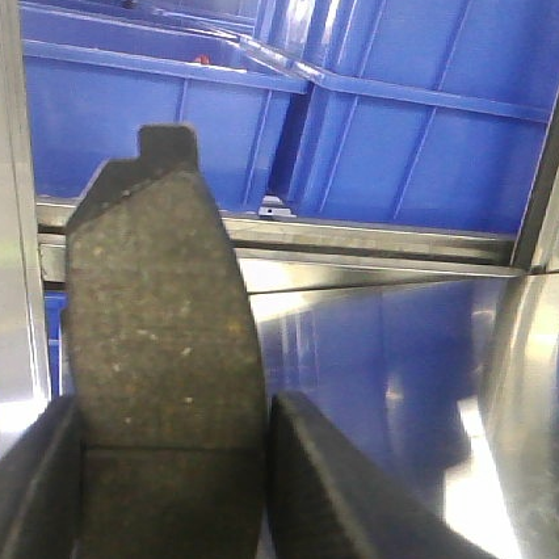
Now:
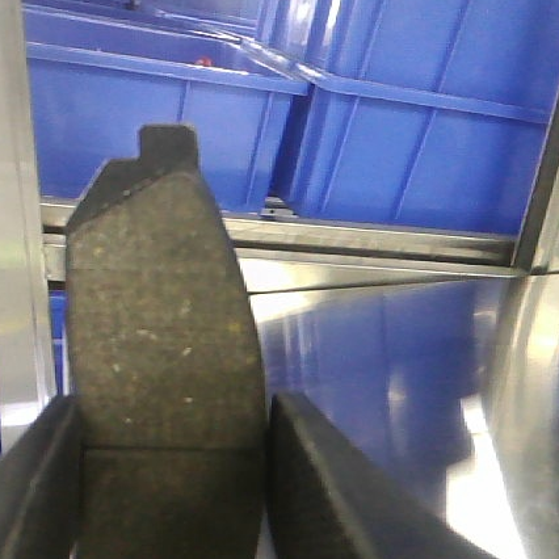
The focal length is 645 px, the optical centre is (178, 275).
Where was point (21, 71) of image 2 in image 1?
[18, 69]
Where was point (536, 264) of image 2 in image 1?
[535, 263]
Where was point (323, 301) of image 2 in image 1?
[321, 301]
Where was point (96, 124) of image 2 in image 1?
[93, 122]
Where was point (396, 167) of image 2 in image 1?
[395, 166]
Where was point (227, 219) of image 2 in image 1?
[226, 219]
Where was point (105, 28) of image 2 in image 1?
[102, 25]
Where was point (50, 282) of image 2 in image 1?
[46, 282]
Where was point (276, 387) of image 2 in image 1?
[275, 387]
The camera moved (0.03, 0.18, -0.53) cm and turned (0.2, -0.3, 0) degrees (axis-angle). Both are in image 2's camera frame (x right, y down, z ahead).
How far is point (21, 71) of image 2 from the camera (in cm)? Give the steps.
Same point in image 1: (18, 69)
Lens distortion: small
With the camera's turn undone = (18, 69) rotated by (-0.2, 0.3, 0) degrees = (22, 72)
Disparity in x = 22 - 21 = 1 px, too small to triangulate
Depth ~ 55.3 cm
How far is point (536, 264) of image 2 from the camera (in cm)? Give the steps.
Same point in image 1: (535, 263)
Lens distortion: small
With the camera's turn undone = (535, 263) rotated by (-0.2, 0.3, 0) degrees = (539, 265)
Disparity in x = 539 - 536 = 3 px, too small to triangulate
Depth ~ 76.6 cm
